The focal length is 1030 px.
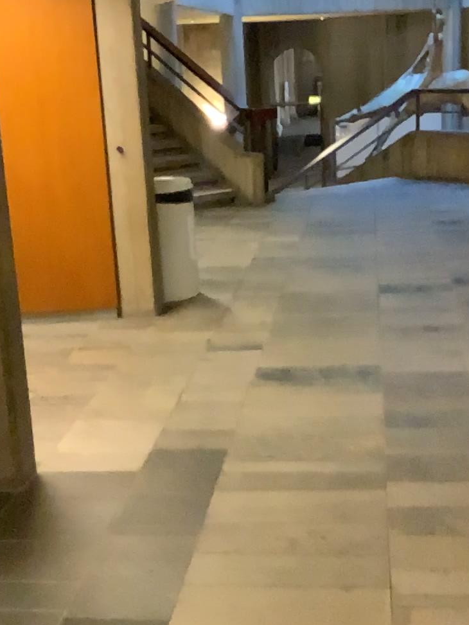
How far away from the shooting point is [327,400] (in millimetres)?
4413

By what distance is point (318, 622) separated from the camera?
2.75 metres

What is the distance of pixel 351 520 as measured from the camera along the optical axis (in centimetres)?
332

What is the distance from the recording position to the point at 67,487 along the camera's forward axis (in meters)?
3.68

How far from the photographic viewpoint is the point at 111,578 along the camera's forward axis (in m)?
3.03

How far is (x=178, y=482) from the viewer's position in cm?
367
